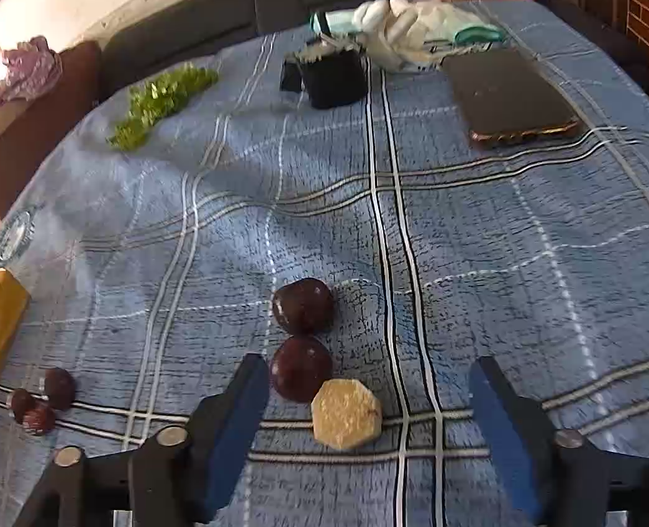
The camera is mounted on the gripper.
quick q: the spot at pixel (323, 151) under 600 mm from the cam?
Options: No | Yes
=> Yes
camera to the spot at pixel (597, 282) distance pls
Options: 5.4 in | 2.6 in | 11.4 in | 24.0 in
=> 5.4 in
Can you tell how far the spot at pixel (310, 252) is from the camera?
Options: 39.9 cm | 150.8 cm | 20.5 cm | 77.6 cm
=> 20.5 cm
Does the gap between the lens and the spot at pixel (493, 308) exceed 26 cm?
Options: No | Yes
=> No
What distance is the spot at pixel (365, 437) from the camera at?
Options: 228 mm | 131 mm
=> 131 mm
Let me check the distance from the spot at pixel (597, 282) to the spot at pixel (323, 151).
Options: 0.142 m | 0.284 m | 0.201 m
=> 0.201 m
